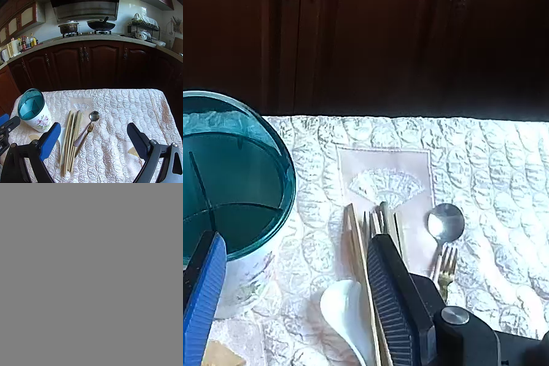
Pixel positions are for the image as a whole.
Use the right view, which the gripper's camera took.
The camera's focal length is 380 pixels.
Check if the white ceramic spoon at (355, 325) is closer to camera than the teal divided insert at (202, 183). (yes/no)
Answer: no
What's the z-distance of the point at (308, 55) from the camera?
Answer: approximately 36.9 inches
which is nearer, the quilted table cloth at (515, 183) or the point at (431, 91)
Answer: the quilted table cloth at (515, 183)
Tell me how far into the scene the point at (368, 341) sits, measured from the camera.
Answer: approximately 11.4 inches
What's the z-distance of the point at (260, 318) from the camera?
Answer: approximately 11.3 inches
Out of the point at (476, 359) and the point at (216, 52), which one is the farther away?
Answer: the point at (216, 52)
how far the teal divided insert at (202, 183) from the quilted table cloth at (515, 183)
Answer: approximately 13.7 inches
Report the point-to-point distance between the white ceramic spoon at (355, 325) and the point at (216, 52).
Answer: approximately 32.1 inches
